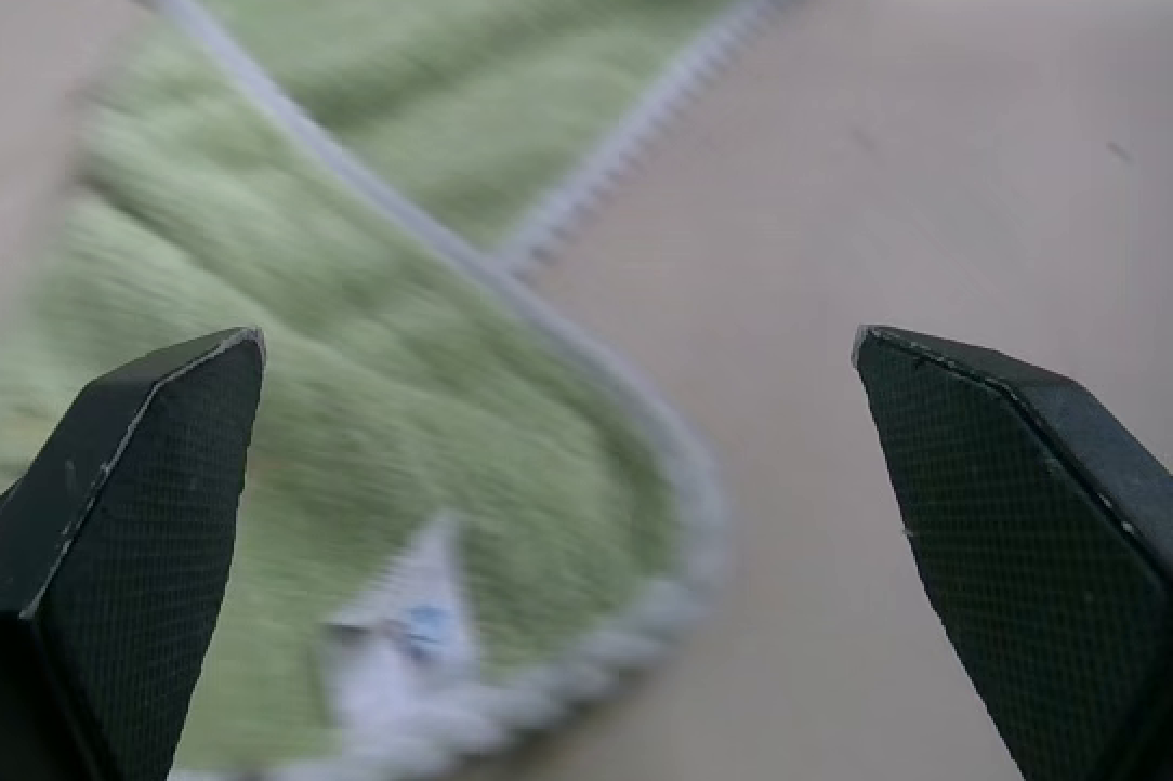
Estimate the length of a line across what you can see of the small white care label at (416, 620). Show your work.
True size: about 2.3 cm
Endpoints: (328, 634), (467, 613)
Size in the image = sqrt((467 - 328)^2 + (634 - 613)^2) = 141 px
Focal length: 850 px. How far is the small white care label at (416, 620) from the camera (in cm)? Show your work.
Depth = focal length * true size / size in the image = 850 * 2.3 / 141 = 13.9 cm
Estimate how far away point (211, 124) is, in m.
0.232
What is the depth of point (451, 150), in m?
0.226
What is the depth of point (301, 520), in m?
0.151
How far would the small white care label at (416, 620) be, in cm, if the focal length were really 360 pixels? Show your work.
Depth = focal length * true size / size in the image = 360 * 2.3 / 141 = 5.9 cm
